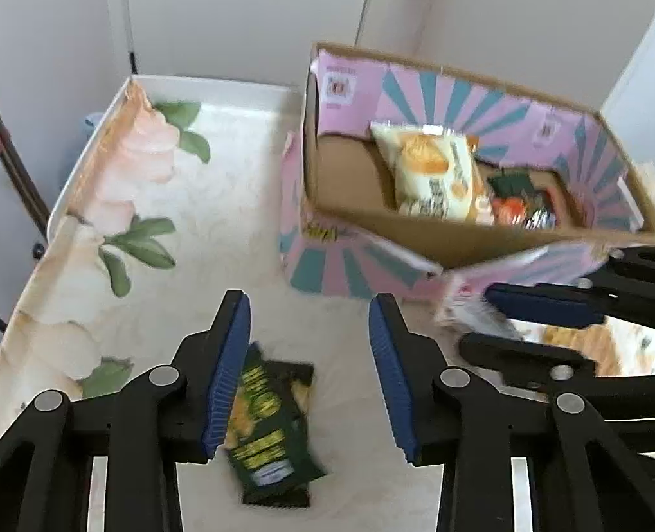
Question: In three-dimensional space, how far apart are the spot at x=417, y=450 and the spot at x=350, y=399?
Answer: It comes to 19 cm.

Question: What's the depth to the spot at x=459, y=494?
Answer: The camera is 6 cm from the spot at x=459, y=494.

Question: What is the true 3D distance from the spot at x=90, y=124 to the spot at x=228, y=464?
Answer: My estimate is 75 cm.

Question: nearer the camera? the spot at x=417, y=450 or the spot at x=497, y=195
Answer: Should be the spot at x=417, y=450.

